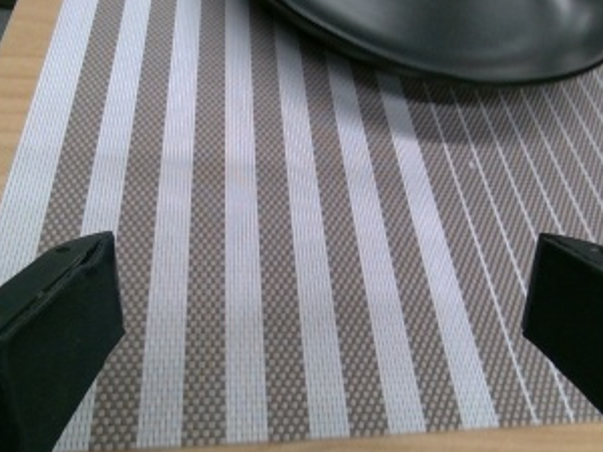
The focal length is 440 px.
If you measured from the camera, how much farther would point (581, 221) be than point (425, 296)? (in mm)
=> 31 millimetres.
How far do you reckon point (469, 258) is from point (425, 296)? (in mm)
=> 25 millimetres.
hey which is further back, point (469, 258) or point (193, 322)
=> Point (469, 258).
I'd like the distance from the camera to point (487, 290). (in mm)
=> 152 millimetres.
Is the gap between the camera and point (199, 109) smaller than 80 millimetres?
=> No.
